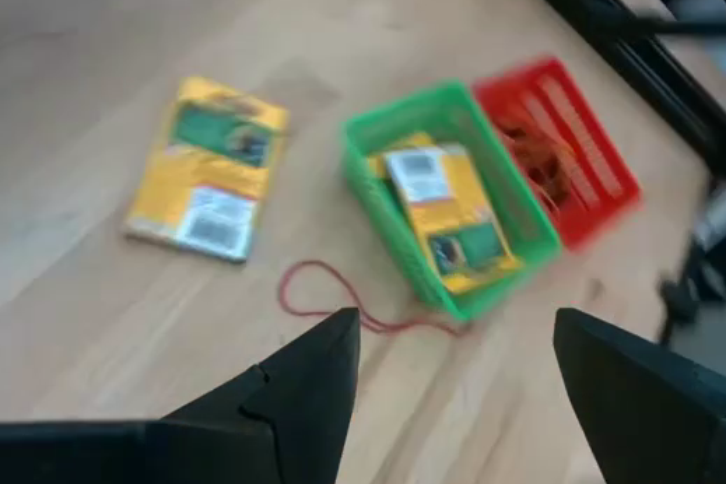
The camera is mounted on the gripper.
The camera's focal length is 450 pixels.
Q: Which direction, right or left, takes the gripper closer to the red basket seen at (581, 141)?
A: Right.
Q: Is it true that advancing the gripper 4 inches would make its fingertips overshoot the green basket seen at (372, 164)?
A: No.
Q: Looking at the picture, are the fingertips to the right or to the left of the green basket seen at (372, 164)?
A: Right.
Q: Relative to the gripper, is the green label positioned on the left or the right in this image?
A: Left.
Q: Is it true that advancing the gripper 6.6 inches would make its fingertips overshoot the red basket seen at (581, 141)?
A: No.
